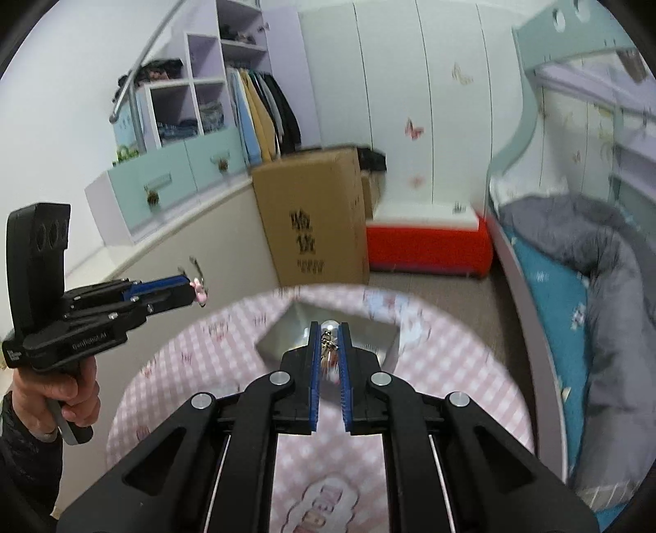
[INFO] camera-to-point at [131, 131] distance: 26.4 inches.
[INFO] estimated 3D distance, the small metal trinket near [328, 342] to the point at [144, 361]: 33.6 inches.
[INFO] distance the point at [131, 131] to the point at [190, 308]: 30.2 inches.
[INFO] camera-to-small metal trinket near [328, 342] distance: 4.9 inches.
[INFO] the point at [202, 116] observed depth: 36.6 inches.
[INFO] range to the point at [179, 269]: 31.6 inches.
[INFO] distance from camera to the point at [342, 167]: 38.9 inches.
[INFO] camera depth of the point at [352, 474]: 7.3 inches.
